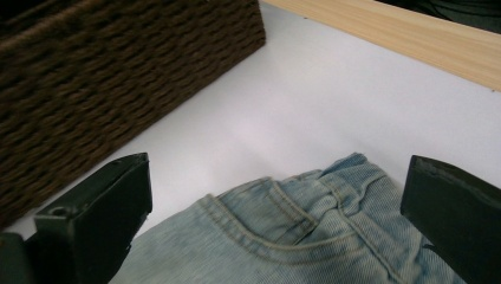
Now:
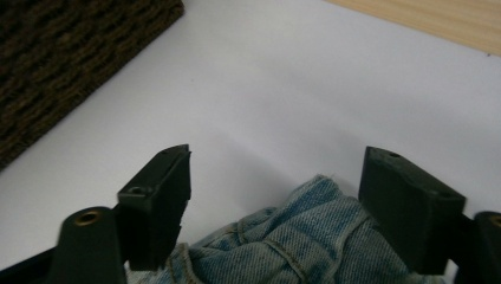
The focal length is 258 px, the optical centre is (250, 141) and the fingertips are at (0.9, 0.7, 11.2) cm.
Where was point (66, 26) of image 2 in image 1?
[198, 47]
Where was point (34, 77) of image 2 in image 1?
[172, 77]
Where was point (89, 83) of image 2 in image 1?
[198, 85]
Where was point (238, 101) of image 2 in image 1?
[300, 106]
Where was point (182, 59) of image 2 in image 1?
[262, 75]
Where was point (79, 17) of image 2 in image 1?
[206, 42]
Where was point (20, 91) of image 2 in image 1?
[163, 85]
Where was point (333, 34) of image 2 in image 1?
[376, 68]
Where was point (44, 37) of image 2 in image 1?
[185, 53]
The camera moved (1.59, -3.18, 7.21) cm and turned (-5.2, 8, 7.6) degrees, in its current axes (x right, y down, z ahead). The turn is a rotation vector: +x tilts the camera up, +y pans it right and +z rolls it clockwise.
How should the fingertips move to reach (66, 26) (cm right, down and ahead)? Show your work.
Match in image 1: (198, 47)
Lens distortion: small
Corrected for the turn = (198, 47) rotated by (5.2, -8, -7.6) degrees = (142, 26)
Shift in x = 142 - 66 = 76 px
Pixels from centre = 142 - 250 = -108 px
Depth = (focal length * move right - pixels from centre * move ahead) / shift = (258 * 1.59 - (-108) * 7.21) / 76 = (410.22 - (-778.68)) / 76 = 1188.9 / 76 = 15.6 cm
Right of the camera = (x - centre x) * depth / focal length = (66 - 250) * 15.6 / 258 = -11.1 cm
Down from the camera = (y - centre y) * depth / focal length = (26 - 141) * 15.6 / 258 = -7.0 cm
Offset = (right, down, depth) - fingertips = (-11.1, -7.0, 15.6) - (0.9, 0.7, 11.2) = (-12.0, -7.7, 4.4) cm
Between the fingers? no
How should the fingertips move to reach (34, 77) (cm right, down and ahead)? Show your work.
Match in image 1: (172, 77)
Lens distortion: small
Corrected for the turn = (172, 77) rotated by (5.2, -8, -7.6) degrees = (118, 61)
Shift in x = 118 - 34 = 84 px
Pixels from centre = 118 - 250 = -132 px
Depth = (focal length * move right - pixels from centre * move ahead) / shift = (258 * 1.59 - (-132) * 7.21) / 84 = (410.22 - (-951.72)) / 84 = 1361.94 / 84 = 16.2 cm
Right of the camera ≈ -13.7 cm
Down from the camera ≈ -4.1 cm
Offset = (right, down, depth) - fingertips = (-13.7, -4.1, 16.2) - (0.9, 0.7, 11.2) = (-14.6, -4.8, 5.0) cm
Between the fingers? no
